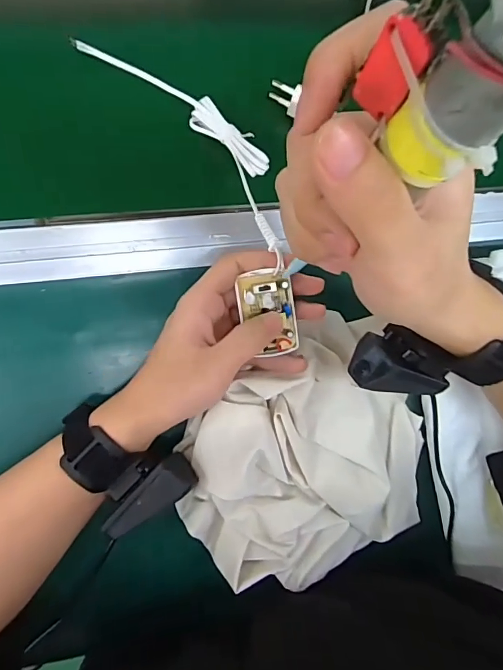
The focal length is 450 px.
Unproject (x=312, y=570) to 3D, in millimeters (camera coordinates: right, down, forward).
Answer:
(47, 183, 347)

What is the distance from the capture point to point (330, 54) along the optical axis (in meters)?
0.140

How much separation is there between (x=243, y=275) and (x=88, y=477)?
16.8 cm

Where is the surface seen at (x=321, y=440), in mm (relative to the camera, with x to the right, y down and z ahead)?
(54, 82, 345)

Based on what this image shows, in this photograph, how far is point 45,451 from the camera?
30.0cm

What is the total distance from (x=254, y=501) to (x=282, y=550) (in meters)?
0.041

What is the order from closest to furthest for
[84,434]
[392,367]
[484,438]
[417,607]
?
[392,367], [84,434], [417,607], [484,438]

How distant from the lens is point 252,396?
12.89 inches

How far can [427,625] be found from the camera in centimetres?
31.4

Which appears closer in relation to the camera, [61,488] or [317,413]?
[61,488]

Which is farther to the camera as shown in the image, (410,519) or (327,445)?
(410,519)

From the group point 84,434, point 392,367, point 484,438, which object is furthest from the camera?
point 484,438

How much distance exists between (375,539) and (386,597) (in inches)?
1.74

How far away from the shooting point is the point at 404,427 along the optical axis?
36.4 centimetres

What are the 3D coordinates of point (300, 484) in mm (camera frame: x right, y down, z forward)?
(36, 112, 334)

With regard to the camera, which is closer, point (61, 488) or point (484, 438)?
point (61, 488)

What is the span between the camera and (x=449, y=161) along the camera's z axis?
0.125 metres

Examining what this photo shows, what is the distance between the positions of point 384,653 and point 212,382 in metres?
0.236

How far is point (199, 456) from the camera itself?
1.066 ft

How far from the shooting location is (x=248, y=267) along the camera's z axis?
306 millimetres

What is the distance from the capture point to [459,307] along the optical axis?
20.1cm

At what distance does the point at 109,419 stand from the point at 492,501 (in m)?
0.302
